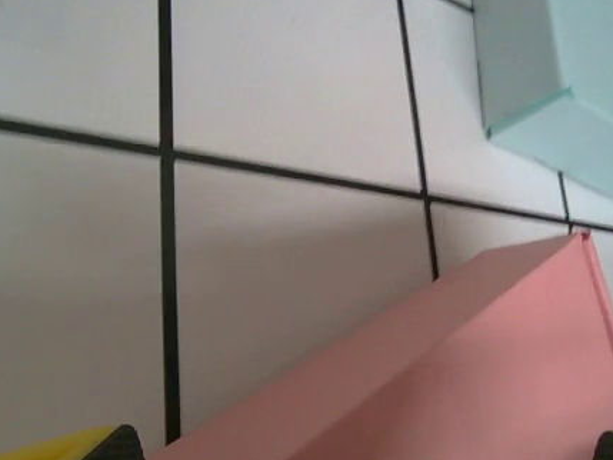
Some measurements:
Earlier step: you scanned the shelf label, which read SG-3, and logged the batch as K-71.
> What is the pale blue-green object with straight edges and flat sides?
It looks like a box.
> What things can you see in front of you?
I can see a pink box, a pale blue-green box, something yellow at the bottom edge, and a white tiled surface with dark grout lines.
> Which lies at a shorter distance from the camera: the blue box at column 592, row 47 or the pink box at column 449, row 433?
The pink box is nearer.
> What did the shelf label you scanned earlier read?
The shelf label read SG-3.
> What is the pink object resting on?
The pink object is resting on the white tiled surface.
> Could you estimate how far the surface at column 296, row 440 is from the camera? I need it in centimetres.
Estimated at 11.2 cm.
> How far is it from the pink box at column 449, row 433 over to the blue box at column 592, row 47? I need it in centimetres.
It's about 18.7 cm.
